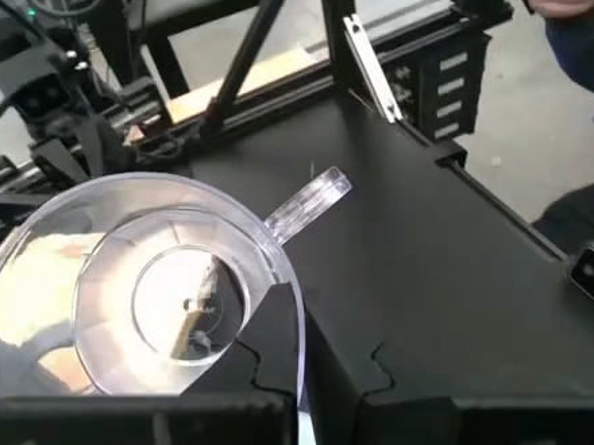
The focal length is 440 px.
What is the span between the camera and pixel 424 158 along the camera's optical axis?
54.4 cm

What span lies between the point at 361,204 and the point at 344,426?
0.450 meters

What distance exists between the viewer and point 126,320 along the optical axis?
13.8cm

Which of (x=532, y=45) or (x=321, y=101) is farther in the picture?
(x=532, y=45)

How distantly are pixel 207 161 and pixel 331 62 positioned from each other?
23.8 cm

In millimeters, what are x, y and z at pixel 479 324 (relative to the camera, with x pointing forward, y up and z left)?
(388, -88, -156)

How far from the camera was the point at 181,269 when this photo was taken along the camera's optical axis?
14.2 centimetres

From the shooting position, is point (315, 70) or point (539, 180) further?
point (539, 180)

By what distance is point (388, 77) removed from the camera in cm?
71.3

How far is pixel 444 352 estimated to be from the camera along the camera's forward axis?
0.375m

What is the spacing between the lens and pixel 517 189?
5.082 ft

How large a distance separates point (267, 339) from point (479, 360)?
342mm

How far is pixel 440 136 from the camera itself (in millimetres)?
843

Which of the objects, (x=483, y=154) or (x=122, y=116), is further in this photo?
(x=483, y=154)

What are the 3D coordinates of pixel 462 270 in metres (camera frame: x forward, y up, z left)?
(0.427, -0.046, -0.155)

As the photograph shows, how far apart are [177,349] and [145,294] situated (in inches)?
0.83

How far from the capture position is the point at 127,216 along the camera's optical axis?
132mm
